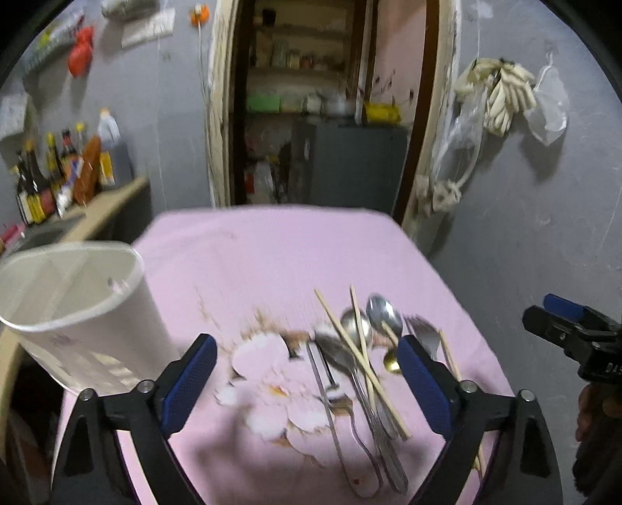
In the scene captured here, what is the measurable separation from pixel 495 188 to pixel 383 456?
78.5 cm

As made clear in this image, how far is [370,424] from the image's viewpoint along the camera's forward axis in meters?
0.16

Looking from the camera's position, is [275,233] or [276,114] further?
[276,114]

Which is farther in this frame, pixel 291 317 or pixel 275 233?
pixel 275 233

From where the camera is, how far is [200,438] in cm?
13.8

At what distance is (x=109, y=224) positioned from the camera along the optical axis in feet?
1.67

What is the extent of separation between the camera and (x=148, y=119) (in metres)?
0.47

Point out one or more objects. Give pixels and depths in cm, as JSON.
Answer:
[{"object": "pink tablecloth", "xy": [272, 249], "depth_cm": 32.8}]

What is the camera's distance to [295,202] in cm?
141.5

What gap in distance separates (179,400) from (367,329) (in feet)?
0.67

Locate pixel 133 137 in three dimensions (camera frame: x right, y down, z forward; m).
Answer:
(-0.517, -0.395, 0.487)

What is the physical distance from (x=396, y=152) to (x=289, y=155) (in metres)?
0.70

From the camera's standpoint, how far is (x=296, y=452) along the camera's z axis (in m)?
0.14

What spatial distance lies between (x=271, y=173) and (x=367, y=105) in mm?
808

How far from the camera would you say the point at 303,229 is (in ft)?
1.24

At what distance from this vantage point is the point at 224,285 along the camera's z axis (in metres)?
0.26

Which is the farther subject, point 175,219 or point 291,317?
point 175,219

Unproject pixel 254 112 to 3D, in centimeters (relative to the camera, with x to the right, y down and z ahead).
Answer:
(-38.9, -118.0, 146.8)
